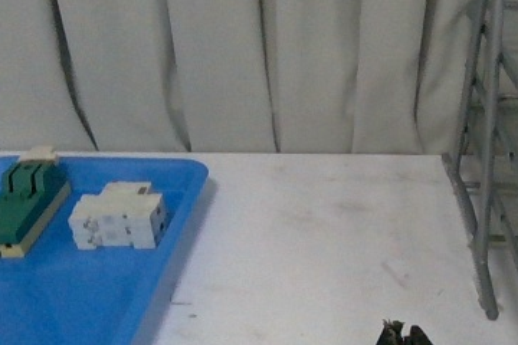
Prompt: Do you know how wide the white block @ (120, 217) is? Use centimeters. Reply in plain English.
Response: 8.4 cm wide.

Prompt: How far is the green switch block @ (19, 206) located from the white block @ (120, 217)? Use centimeters. Reply in plain English.
Response: approx 11.0 cm

Prompt: what is distance of the green switch block @ (19, 206) to the camera
Use centimeters. Reply in plain English.
Response: It's roughly 54.6 cm from the lens.

